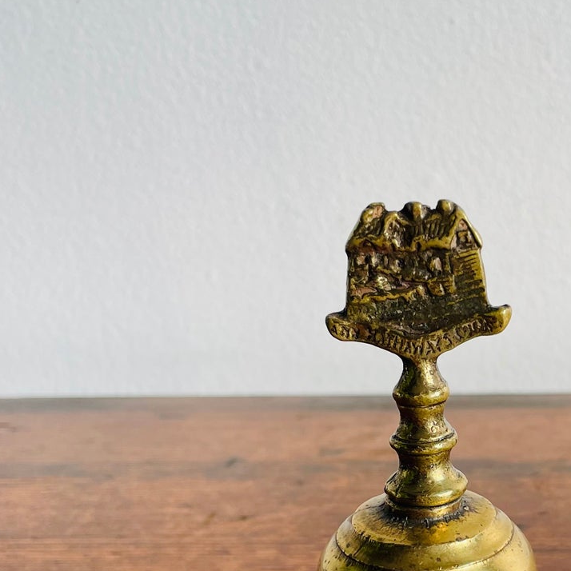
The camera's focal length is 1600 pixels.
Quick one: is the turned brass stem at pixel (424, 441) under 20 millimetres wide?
yes
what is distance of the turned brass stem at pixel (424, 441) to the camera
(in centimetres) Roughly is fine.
25
